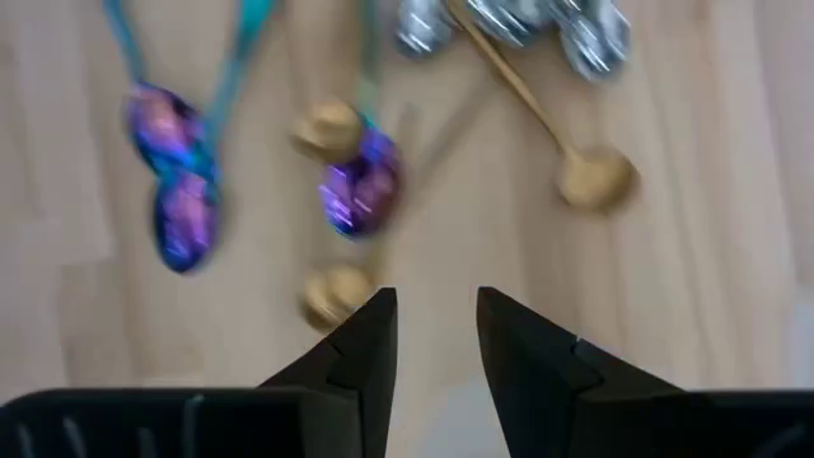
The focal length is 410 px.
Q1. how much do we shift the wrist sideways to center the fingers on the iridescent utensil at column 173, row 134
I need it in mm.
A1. Left by 145 millimetres.

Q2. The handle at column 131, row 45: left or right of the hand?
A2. Left.

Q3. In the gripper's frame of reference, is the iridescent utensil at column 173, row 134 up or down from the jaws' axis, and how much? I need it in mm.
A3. Up by 26 millimetres.

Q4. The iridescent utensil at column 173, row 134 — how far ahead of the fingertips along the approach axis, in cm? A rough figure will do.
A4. 15 centimetres.

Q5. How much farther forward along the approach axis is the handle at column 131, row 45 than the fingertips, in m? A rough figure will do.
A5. 0.19 metres.

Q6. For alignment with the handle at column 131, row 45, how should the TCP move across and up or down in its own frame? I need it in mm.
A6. Left by 184 millimetres, up by 76 millimetres.

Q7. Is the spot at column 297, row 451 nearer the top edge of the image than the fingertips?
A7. No.

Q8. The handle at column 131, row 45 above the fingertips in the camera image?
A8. Yes.

